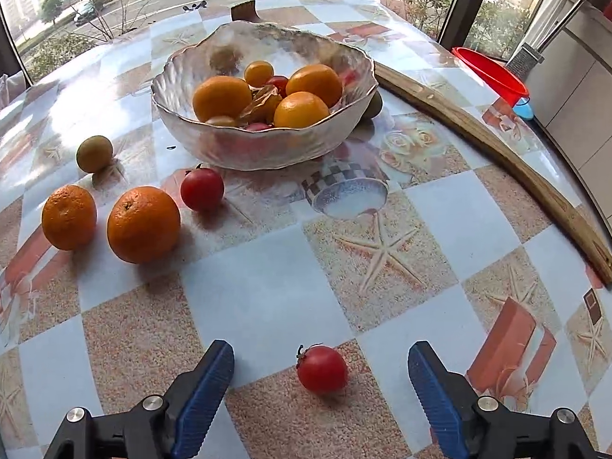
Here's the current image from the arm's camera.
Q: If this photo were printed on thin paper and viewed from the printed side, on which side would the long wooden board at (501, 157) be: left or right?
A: Right.
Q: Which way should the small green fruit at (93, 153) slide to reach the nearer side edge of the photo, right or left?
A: Left.
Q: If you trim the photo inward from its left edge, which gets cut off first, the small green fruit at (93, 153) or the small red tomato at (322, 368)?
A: The small green fruit.
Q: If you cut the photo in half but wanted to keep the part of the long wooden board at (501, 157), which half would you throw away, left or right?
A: Left.
